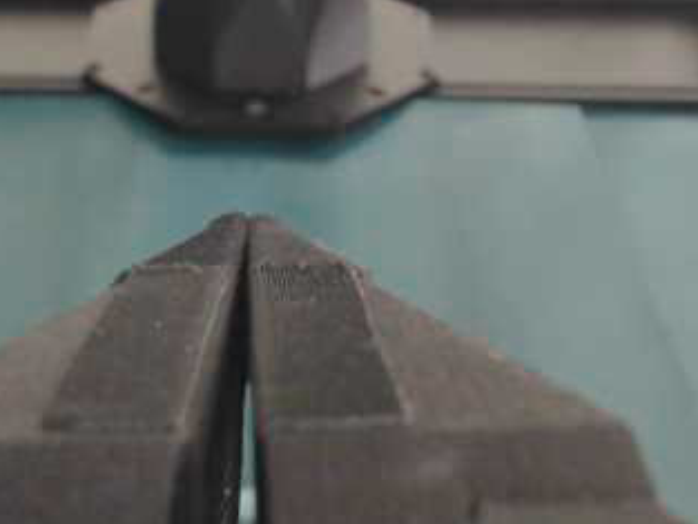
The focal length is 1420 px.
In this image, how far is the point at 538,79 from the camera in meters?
0.84

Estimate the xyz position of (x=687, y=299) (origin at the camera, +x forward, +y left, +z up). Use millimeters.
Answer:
(658, -155, -17)

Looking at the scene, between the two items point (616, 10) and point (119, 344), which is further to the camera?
point (616, 10)

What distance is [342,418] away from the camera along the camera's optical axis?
0.328 feet

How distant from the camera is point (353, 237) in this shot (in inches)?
26.90

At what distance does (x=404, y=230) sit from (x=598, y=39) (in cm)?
27.5

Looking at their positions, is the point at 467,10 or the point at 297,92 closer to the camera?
the point at 297,92

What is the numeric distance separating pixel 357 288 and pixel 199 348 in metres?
0.02

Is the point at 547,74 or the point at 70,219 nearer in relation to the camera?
the point at 70,219

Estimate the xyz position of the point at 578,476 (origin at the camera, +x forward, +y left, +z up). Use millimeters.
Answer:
(93, -15, -14)

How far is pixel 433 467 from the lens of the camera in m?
0.09

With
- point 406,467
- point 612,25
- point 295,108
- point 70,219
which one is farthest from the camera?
point 612,25

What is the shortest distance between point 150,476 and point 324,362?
0.02 meters

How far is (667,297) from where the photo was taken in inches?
25.92

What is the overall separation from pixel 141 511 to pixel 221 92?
2.300 ft

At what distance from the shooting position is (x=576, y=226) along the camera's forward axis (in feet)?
2.30

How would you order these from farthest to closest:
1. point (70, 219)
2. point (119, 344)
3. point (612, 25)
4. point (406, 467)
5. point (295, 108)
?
point (612, 25)
point (295, 108)
point (70, 219)
point (119, 344)
point (406, 467)

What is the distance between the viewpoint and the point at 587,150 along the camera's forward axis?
76.8 centimetres

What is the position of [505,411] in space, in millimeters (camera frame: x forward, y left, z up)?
(101, -11, -10)

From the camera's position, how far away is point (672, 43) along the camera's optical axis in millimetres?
894

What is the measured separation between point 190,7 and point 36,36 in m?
0.14

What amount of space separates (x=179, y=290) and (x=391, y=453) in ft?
0.14

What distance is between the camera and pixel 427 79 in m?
0.81
